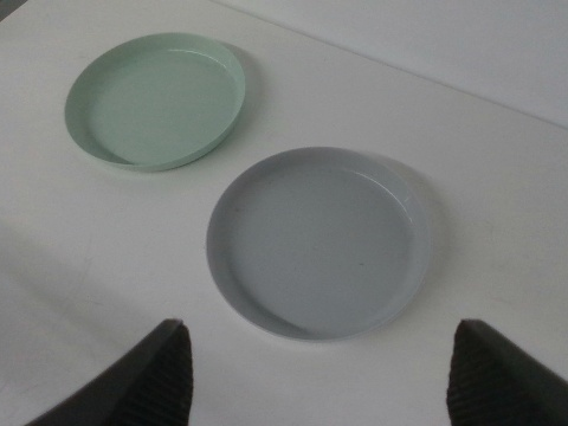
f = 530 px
Camera-to-pixel (x=264, y=324) range (mm)? Format: JSON
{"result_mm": 404}

What distance separates the mint bowl at (x=155, y=101) from the camera (mm)? Format: JSON
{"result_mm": 564}

Tell me how far into the scene pixel (x=367, y=263) sits, measured from the camera. Give it in mm. Format: JSON
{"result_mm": 434}

Pixel (x=374, y=286) vs pixel (x=494, y=78), which is nearer the lens? Format: JSON
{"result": "pixel (x=374, y=286)"}

Please tell me the depth of the grey bowl at (x=317, y=240) as seen from the camera. Give it in mm. Format: JSON
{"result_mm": 451}

